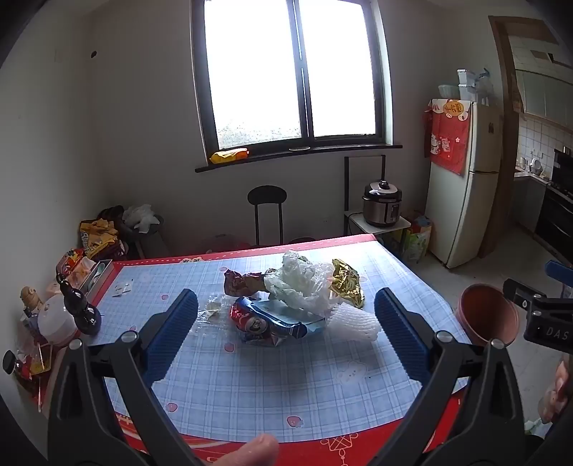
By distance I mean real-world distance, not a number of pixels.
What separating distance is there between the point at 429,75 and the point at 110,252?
2.613 m

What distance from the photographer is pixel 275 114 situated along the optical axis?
141.0 cm

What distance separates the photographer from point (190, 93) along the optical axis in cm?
109.1

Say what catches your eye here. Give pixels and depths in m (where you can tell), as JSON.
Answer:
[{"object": "stool", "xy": [266, 195], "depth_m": 1.331}, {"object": "table", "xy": [251, 387], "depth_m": 0.355}, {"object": "brown wrapper", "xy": [242, 281], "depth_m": 0.522}, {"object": "gold foil wrapper", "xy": [347, 281], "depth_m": 0.526}, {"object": "white plastic bag", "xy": [304, 283], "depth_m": 0.473}, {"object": "white foam net", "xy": [355, 323]}]

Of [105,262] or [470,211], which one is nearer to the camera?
[105,262]

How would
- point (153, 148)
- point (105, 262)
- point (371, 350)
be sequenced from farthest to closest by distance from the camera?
1. point (153, 148)
2. point (105, 262)
3. point (371, 350)

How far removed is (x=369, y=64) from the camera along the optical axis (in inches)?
52.69

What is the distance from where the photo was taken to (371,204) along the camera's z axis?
4.519 ft

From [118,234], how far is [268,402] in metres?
1.251

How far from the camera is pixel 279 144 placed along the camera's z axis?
1489mm

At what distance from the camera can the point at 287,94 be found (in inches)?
53.39

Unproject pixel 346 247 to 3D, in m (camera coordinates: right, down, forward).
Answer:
(0.208, 0.059, 0.746)

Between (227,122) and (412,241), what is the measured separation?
1.647 m

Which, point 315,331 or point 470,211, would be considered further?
point 470,211

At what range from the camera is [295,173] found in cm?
148.9

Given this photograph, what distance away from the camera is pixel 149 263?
770 mm

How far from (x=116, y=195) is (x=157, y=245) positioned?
50.3 cm

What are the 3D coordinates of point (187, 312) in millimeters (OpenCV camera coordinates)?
(-51, 42, 99)
